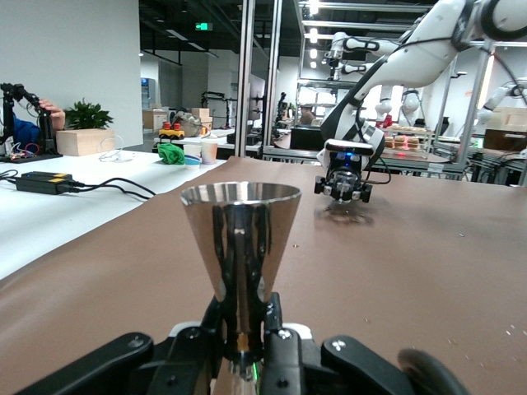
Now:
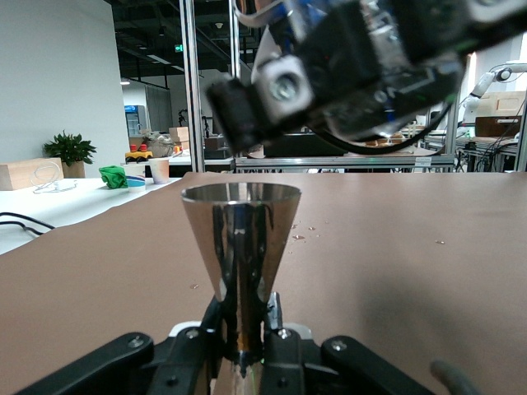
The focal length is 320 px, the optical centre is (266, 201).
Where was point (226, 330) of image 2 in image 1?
on the gripper
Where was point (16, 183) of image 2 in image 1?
[81, 150]
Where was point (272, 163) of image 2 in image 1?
[296, 154]
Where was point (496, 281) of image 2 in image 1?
[504, 263]
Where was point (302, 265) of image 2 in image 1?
[366, 240]
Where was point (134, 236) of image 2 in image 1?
hidden
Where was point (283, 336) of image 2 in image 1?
on the gripper
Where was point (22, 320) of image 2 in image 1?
[191, 255]
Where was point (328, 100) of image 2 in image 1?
moved
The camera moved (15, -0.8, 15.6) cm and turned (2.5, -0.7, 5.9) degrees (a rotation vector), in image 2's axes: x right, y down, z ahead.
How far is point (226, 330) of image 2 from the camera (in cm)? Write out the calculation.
Same point in image 1: it moves with the camera, so can't triangulate
Depth by eye ≈ 13.1 cm
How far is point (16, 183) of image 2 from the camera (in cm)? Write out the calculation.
Same point in image 1: (81, 150)
Lens distortion: small
With the camera's turn undone = (81, 150) rotated by (-2.5, 0.7, -5.9) degrees = (84, 183)
Shift in x = 84 - 16 = 68 px
Pixels from centre = 84 - 266 = -182 px
Depth = (focal length · move right - pixels from centre · move ahead) / shift = (320 · 15 - (-182) · 15.6) / 68 = (4800 - (-2839.2)) / 68 = 7639.2 / 68 = 112.3 cm
